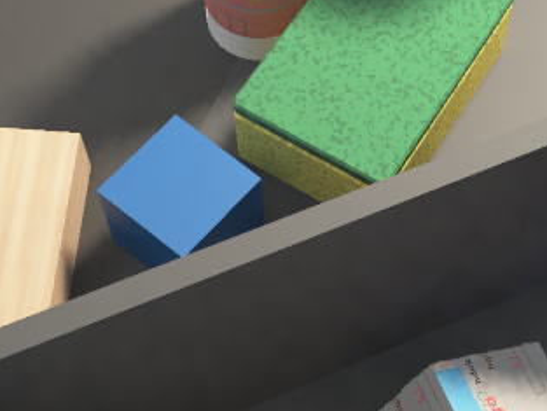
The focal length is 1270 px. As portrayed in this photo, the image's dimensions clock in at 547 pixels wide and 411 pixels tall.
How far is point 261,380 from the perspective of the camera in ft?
1.374

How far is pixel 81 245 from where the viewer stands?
1.549 ft

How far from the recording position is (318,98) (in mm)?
452

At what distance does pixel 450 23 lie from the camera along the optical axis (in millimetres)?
465

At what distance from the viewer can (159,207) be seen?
1.424ft

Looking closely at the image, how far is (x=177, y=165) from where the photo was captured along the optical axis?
0.441 metres
